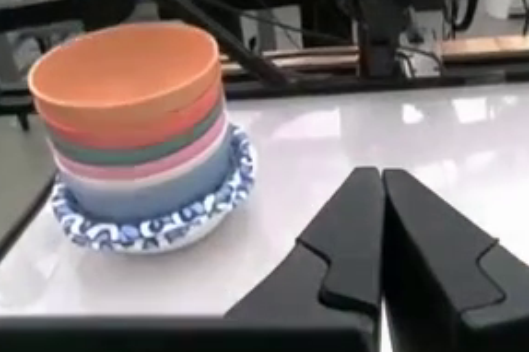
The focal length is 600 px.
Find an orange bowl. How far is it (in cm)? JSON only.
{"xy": [129, 72], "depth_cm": 55.4}
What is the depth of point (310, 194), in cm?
62.2
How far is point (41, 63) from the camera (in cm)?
50.2
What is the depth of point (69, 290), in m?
0.518
